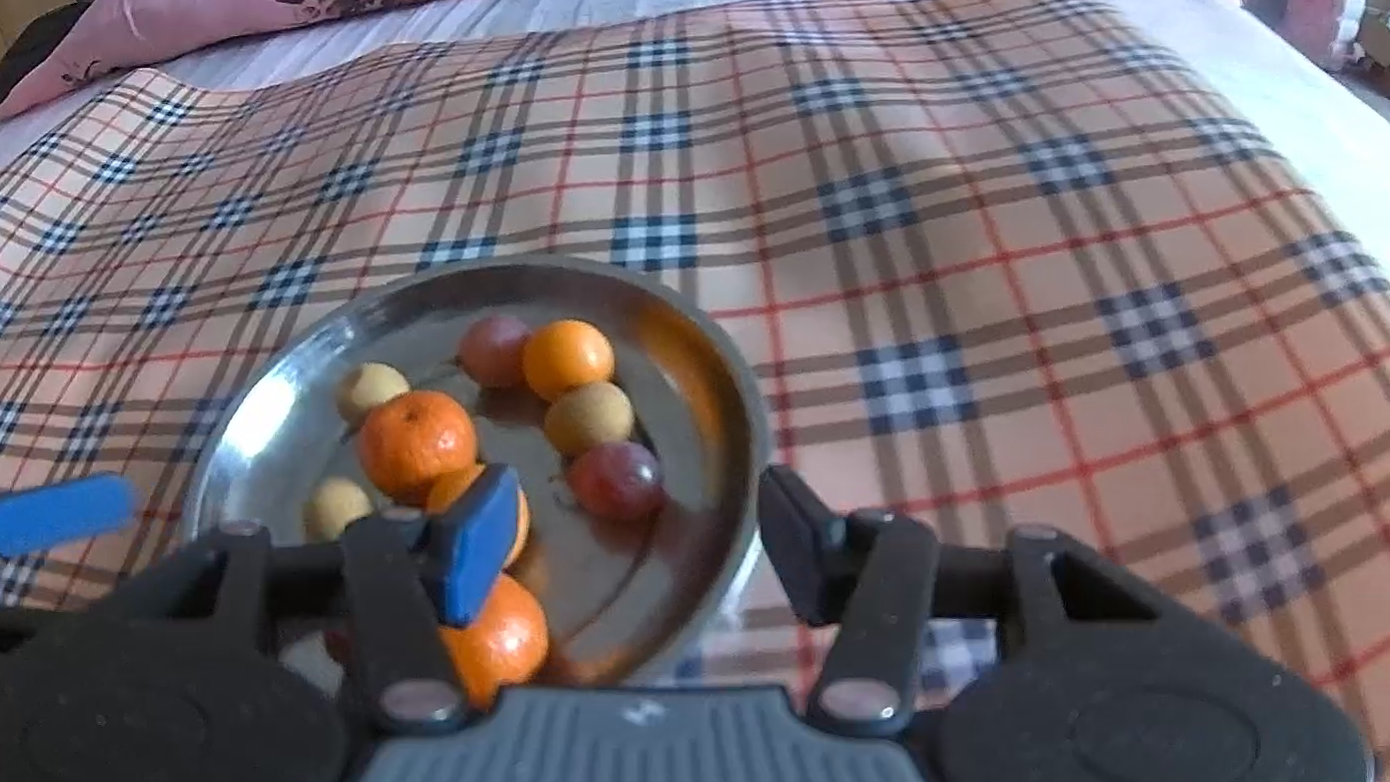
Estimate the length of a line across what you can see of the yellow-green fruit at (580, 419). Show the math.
Real span ≈ 3.2 cm
Edges: (546, 431), (629, 404)
Apparent span = √((629 − 546)² + (431 − 404)²) = 87 px
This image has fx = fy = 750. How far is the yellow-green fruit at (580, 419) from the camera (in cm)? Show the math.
Distance = focal length × real span ÷ apparent span = 750 × 3.2 ÷ 87 = 27.6 cm
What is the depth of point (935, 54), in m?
0.437
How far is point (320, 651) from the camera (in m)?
0.195
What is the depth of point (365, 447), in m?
0.250
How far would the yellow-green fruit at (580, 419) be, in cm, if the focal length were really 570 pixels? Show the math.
Distance = focal length × real span ÷ apparent span = 570 × 3.2 ÷ 87 = 21.0 cm
